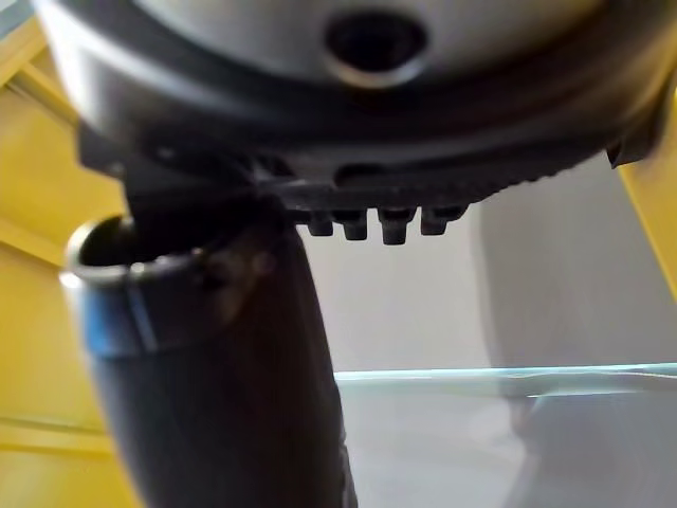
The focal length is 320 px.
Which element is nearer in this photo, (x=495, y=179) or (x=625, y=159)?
(x=495, y=179)

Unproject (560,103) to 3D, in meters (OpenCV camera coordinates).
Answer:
(0.031, -0.022, 0.045)

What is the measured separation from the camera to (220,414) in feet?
0.190

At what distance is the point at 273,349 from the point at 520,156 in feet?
0.181

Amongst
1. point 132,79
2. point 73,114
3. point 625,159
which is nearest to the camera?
point 132,79

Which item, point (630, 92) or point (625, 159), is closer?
point (630, 92)

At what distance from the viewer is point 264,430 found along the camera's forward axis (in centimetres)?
6.2

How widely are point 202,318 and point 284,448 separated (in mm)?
33

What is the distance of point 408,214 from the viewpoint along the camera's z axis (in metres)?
0.113

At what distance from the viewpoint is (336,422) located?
79 millimetres

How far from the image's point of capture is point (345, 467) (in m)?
0.089

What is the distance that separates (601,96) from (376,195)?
0.038 m

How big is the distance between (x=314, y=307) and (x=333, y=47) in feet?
0.162

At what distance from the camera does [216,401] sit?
0.057 m

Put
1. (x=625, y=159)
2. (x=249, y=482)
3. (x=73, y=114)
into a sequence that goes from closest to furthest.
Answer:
(x=249, y=482) < (x=625, y=159) < (x=73, y=114)

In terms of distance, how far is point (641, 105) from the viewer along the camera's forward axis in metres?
0.051

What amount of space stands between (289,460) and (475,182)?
66 mm

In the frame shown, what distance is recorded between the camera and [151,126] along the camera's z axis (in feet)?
0.158

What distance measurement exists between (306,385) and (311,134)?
50mm

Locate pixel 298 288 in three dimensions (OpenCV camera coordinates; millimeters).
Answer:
(-10, 6, 67)

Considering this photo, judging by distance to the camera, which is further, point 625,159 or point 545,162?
point 625,159

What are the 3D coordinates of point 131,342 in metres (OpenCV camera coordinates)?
(-0.034, 0.013, 0.052)

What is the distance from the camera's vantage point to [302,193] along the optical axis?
0.199 feet
